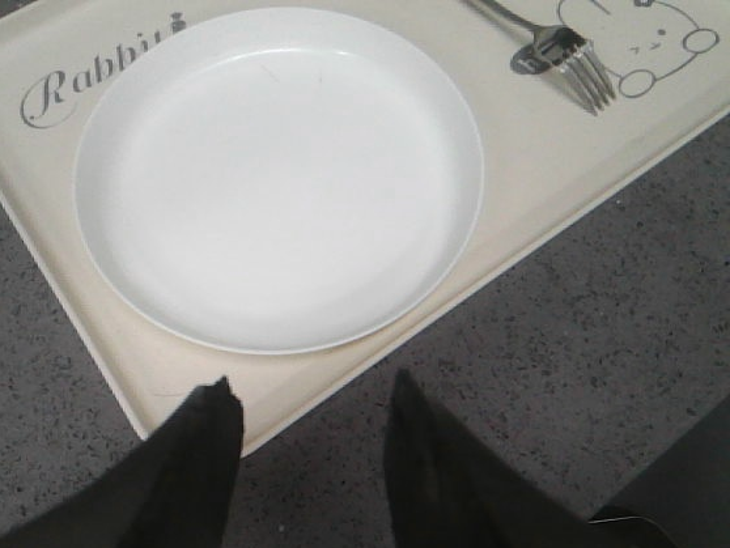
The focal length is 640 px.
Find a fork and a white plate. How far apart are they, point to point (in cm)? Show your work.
Fork: pixel (560, 46), depth ≈ 32.2 cm
White plate: pixel (280, 166), depth ≈ 31.2 cm
Offset across the image ≈ 15.2 cm
Depth offset = 32.2 − 31.2 = 1.0 cm
Total distance = √(offset across the image² + depth offset²) = √(15.2² + 1.0²) = 15.2 cm
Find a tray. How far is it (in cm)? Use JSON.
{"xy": [21, 84], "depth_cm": 34.1}
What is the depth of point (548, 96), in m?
0.326
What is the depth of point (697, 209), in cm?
29.9
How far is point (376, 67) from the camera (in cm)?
32.8
